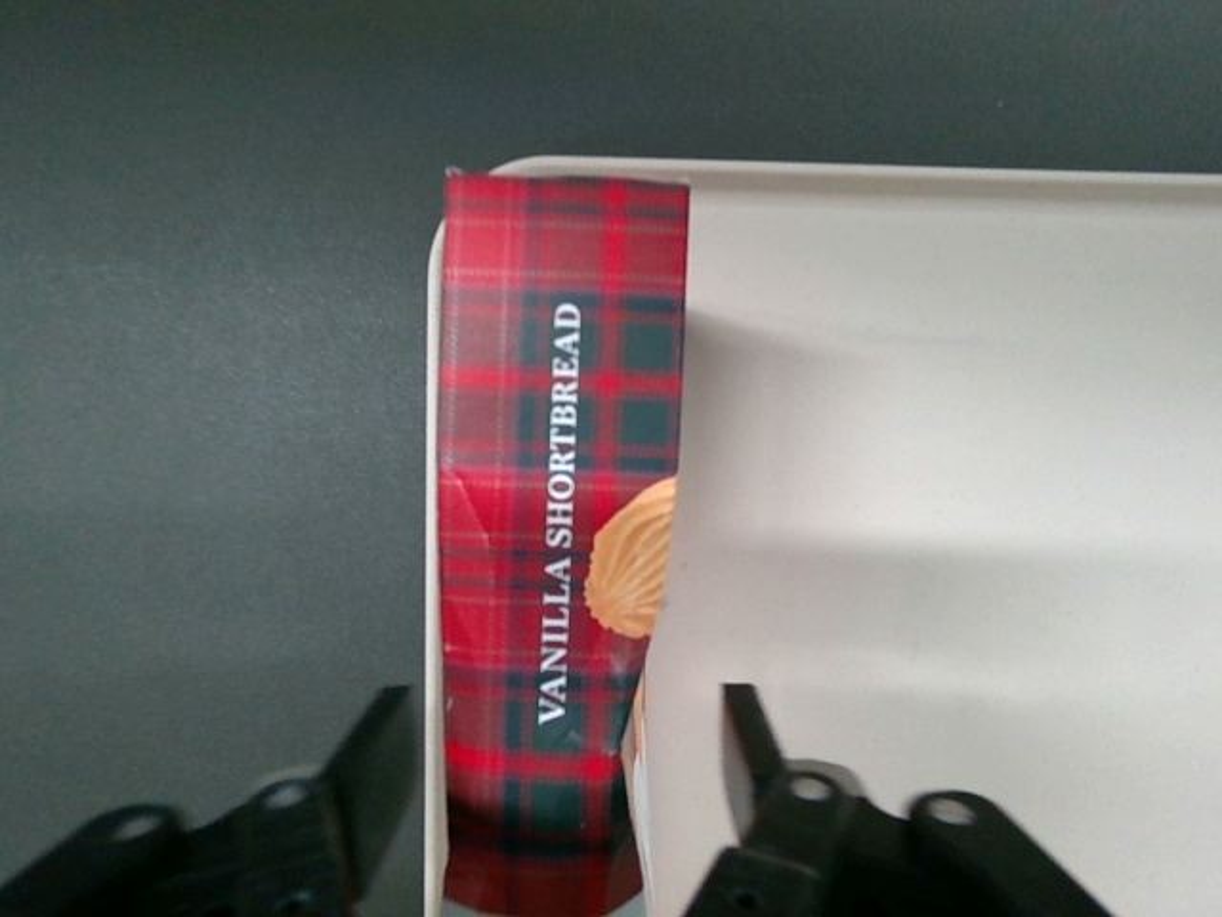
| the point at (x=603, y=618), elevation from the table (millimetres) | 104 |
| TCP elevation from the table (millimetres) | 60 |
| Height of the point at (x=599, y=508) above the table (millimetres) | 104 |
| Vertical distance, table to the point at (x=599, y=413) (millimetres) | 104 |
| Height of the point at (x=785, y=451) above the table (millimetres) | 0 |
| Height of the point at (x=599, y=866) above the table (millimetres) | 104 |
